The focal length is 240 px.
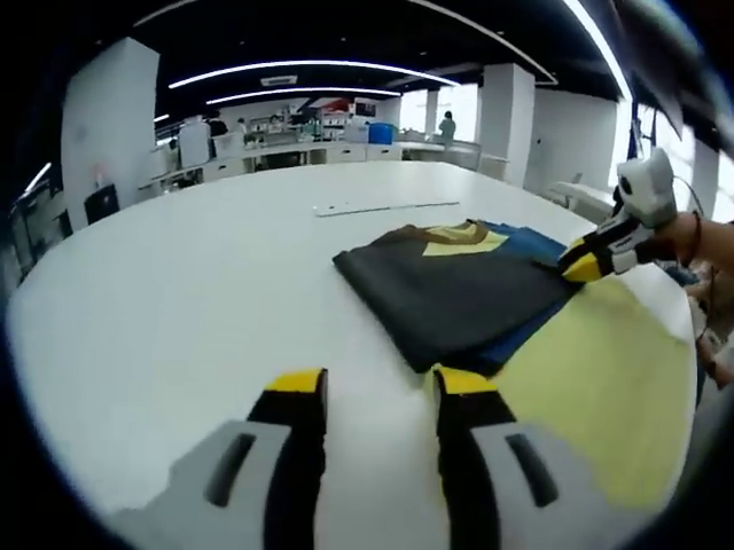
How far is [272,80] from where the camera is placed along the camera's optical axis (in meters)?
4.03

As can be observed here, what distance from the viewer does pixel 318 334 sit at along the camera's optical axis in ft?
0.55

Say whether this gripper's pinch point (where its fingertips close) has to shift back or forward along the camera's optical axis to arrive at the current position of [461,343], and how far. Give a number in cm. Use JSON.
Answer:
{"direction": "forward", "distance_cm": 2.7}

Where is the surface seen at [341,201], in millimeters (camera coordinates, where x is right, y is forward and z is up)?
(-71, 448, 136)

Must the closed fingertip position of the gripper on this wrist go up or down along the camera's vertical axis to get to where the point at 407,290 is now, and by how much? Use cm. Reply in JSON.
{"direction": "up", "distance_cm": 3.5}

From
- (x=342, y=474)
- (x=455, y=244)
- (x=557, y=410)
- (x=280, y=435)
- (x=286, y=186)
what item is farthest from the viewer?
(x=286, y=186)

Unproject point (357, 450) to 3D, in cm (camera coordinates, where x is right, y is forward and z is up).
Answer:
(-1.1, 9.9, -9.1)

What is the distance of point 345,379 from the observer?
13.7cm

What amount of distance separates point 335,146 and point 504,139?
3.02 m

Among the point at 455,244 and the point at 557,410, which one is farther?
the point at 455,244

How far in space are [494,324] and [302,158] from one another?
326.7 centimetres

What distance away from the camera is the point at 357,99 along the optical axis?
18.208 feet

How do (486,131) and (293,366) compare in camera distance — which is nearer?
(293,366)

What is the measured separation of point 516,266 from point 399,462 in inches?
9.65

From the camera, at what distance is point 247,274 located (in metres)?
0.23

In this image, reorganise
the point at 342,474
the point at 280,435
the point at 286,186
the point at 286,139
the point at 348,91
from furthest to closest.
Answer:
the point at 348,91, the point at 286,139, the point at 286,186, the point at 342,474, the point at 280,435

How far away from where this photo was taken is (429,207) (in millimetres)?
435

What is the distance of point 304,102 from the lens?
16.624 ft

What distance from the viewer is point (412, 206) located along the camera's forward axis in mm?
433

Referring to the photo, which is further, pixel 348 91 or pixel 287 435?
pixel 348 91

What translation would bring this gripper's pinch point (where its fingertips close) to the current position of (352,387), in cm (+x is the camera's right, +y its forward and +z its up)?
(-1.3, 0.8, -1.8)

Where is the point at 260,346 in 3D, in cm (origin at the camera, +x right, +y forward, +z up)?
(-8.4, 15.3, -5.3)

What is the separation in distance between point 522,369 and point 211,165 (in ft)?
7.68

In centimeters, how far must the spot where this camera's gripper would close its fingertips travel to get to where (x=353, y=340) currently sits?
4.3

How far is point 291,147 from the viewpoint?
82.85 inches

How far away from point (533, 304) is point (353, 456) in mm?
198

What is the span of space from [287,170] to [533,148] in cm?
500.5
